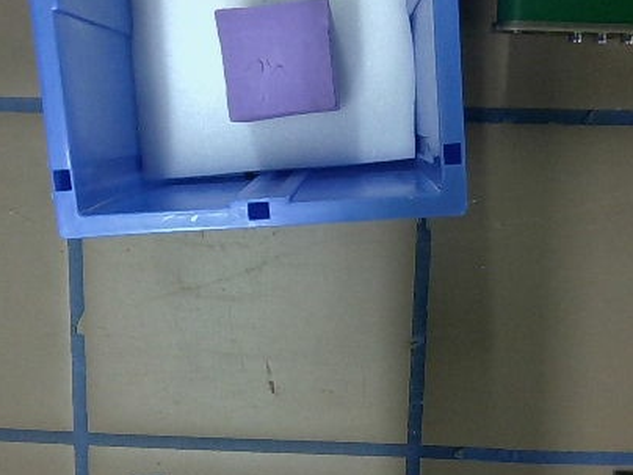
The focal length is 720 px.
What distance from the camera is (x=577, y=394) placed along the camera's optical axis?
0.506m

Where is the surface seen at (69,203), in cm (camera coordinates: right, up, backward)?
(-12.2, 1.7, -36.0)

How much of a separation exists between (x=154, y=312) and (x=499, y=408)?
0.830 feet

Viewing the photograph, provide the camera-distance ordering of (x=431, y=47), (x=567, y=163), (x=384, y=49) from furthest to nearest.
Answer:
(x=567, y=163), (x=384, y=49), (x=431, y=47)

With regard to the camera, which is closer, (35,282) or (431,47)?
(431,47)

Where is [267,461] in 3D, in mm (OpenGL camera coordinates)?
(-36, -163, -530)

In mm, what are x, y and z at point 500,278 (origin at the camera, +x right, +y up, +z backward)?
(126, -28, -495)

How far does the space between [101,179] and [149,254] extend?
0.406ft

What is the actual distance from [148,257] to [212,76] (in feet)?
0.459

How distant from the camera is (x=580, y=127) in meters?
0.474

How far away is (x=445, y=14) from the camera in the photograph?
1.095 feet

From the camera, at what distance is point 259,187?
40.7cm

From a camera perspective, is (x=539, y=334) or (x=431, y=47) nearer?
(x=431, y=47)

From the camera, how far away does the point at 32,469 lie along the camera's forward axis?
0.544 meters

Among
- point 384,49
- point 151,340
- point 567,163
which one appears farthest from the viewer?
point 151,340

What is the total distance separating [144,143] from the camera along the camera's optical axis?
0.457 metres

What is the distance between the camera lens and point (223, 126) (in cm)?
45.2

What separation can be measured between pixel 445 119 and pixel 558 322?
0.724 feet

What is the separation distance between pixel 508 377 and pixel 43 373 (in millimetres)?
333

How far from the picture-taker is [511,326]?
0.501 metres

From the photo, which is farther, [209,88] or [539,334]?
[539,334]

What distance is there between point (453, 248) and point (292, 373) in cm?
14.4

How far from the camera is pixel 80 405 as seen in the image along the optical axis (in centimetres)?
53.2
